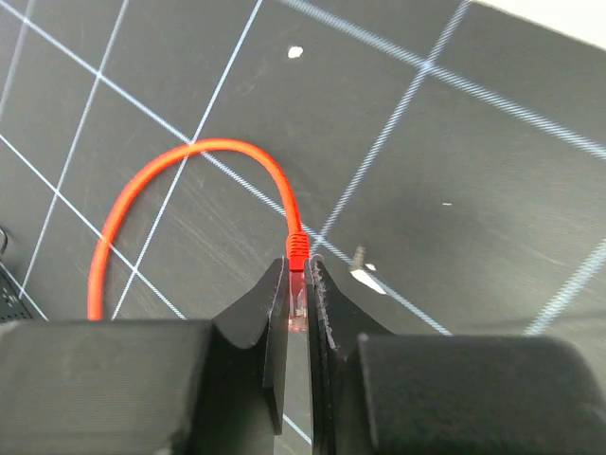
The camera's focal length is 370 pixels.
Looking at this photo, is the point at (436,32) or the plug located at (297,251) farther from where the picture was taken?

The point at (436,32).

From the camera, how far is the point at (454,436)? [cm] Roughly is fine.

3 centimetres.

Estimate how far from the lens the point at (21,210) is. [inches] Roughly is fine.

13 inches.

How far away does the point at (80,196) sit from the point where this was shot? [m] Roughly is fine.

0.29 metres.

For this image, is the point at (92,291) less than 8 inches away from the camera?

No.

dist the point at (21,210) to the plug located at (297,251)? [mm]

304 millimetres.

